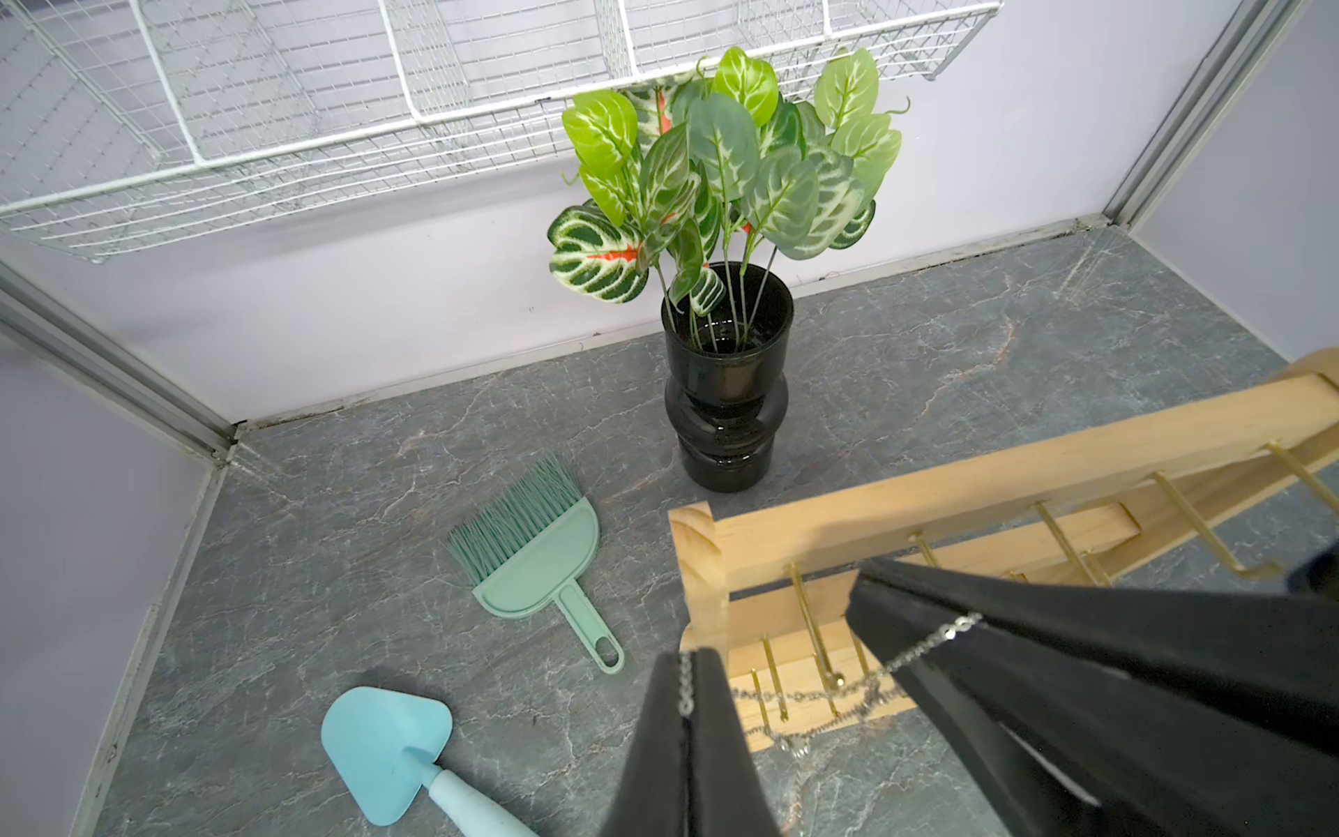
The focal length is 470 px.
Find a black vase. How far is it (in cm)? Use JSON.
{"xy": [727, 396], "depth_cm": 33.7}
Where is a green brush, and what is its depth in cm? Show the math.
Location: (523, 547)
Endpoints: (500, 497), (609, 673)
Size in pixels = sqrt((609 - 500)^2 + (673 - 497)^2) = 207 px
Real size: about 18.4 cm
Depth = focal length * real size / size in pixels = 470 * 18.4 / 207 = 41.8 cm
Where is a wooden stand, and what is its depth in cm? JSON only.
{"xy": [1160, 460], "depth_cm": 14.5}
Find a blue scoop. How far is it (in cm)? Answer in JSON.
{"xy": [383, 730], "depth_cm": 35.1}
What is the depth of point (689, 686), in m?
0.08
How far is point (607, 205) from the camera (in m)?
0.25
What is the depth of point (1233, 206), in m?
0.54
